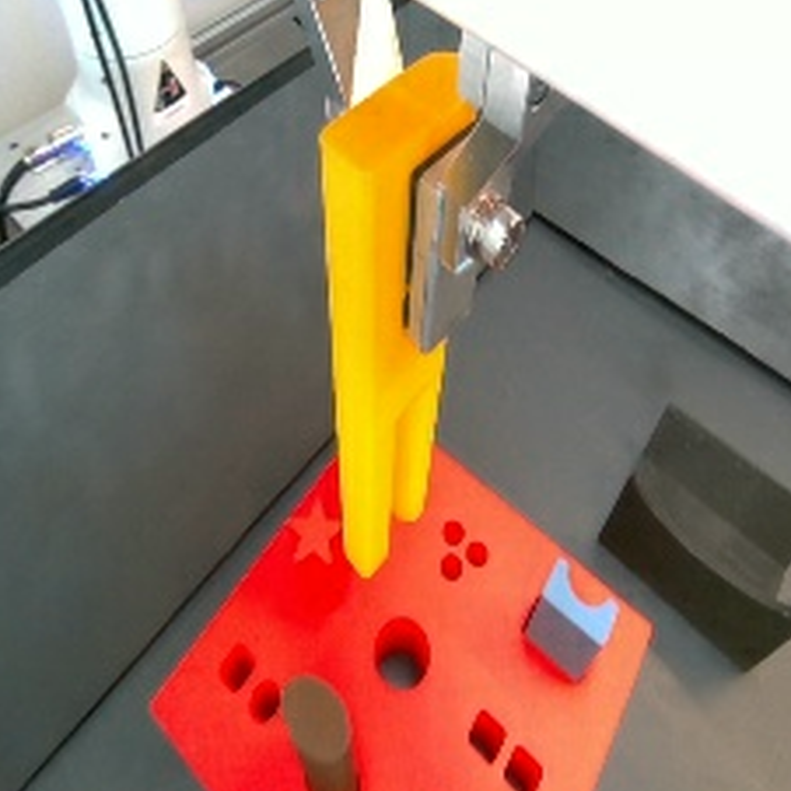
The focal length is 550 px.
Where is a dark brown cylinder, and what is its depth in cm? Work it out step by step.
Pixel: (316, 719)
Endpoints: (299, 753), (352, 734)
Size in the image = √((352 − 299)² + (753 − 734)²) = 56 px
True size ≈ 2.3 cm
Depth = focal length × true size / size in the image = 550 × 2.3 / 56 = 22.6 cm
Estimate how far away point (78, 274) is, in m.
0.372
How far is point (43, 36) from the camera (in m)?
0.760
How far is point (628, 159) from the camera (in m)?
0.571
